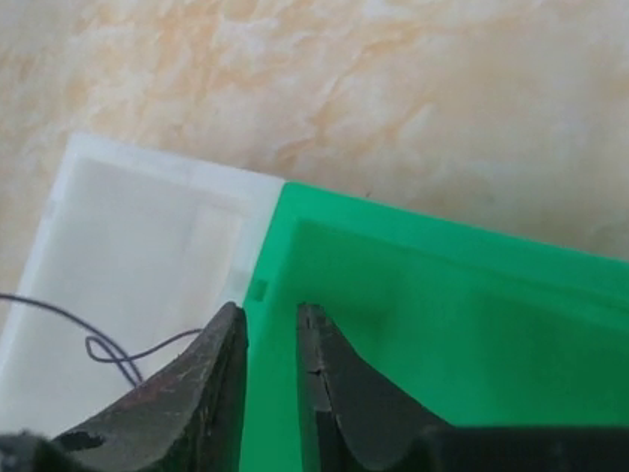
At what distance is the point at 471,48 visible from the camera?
265 mm

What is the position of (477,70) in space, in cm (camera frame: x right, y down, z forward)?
(6.5, -6.7, 26.2)

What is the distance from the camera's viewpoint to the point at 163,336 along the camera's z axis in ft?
1.05

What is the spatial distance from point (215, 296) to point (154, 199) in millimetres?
54

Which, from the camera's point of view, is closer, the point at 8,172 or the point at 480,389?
the point at 480,389

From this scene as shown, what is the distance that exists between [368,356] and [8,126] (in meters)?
0.34

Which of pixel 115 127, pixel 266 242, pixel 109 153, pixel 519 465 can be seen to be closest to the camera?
pixel 519 465

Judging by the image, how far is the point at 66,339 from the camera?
0.28 m

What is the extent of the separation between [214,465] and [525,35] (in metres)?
0.23

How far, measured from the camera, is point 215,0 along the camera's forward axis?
1.178ft

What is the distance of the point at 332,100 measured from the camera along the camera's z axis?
29.9 centimetres

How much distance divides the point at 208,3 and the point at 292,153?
4.70 inches

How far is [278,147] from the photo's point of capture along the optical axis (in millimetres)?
311

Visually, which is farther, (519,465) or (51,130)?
(51,130)

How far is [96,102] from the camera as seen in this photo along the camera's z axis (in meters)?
0.40

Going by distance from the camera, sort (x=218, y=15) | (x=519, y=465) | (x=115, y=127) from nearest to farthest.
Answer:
1. (x=519, y=465)
2. (x=218, y=15)
3. (x=115, y=127)

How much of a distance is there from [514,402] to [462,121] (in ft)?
0.36

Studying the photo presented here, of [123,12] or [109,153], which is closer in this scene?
[109,153]

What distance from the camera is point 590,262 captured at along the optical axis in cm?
14.9

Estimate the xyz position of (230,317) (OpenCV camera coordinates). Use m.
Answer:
(-0.017, 0.016, 0.130)

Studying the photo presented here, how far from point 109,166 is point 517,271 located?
172 mm

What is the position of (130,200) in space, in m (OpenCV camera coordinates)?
(-0.083, -0.016, 0.288)

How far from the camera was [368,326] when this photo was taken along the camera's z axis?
0.24 metres
